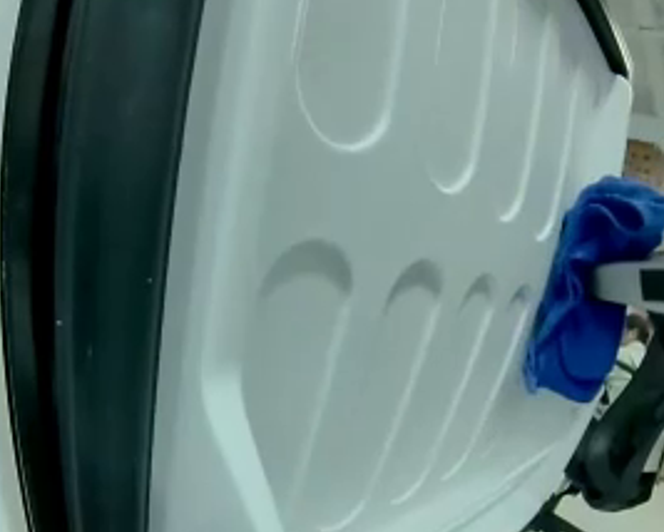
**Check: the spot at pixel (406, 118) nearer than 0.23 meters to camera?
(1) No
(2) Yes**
(2)

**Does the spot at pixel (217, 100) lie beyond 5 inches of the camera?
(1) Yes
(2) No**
(2)

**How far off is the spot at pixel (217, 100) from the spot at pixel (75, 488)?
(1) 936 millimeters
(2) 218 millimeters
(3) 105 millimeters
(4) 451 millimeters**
(3)

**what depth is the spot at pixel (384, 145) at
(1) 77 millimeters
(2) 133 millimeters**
(2)

